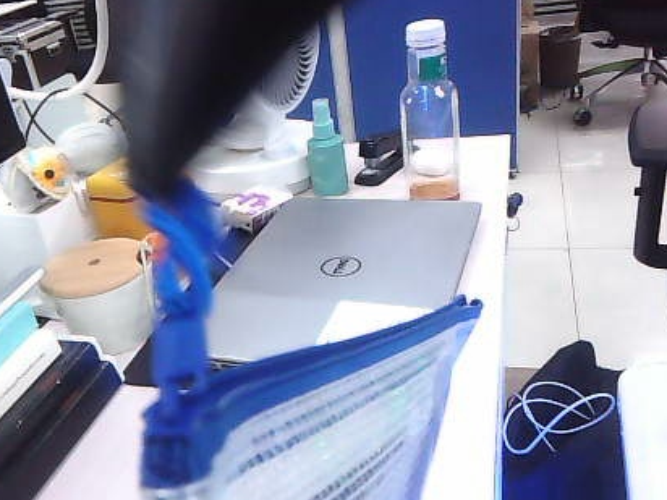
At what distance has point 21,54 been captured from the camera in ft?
8.798

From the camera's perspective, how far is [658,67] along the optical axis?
10.773ft

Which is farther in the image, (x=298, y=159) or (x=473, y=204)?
(x=298, y=159)

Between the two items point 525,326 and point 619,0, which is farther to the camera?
point 619,0

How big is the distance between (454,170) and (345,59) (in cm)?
178.9

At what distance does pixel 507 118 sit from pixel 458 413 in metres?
2.174

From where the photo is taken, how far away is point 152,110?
119 millimetres

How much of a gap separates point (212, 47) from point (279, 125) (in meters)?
0.800

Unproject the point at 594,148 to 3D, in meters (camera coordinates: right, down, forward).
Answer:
(1.047, -0.409, 3.075)

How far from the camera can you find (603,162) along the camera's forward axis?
2.931 m

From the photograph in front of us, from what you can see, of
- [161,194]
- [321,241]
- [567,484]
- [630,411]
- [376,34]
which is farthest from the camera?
[376,34]

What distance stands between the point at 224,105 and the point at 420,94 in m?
0.698

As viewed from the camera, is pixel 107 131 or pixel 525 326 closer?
pixel 107 131

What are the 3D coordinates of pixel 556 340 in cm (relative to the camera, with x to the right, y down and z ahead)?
(57.4, 23.6, 195.6)

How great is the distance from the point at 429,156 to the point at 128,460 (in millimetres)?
477

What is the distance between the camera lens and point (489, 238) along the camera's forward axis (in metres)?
0.781

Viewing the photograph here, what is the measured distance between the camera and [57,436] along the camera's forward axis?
54.2cm

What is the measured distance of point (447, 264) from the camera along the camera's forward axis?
2.312ft

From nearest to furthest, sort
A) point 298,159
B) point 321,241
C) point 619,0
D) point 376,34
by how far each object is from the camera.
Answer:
point 321,241 → point 298,159 → point 376,34 → point 619,0

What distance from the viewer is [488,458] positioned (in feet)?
1.659

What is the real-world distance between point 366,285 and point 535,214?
6.691ft

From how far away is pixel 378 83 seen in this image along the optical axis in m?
2.584

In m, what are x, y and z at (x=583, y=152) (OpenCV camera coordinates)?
(0.996, -0.387, 3.052)
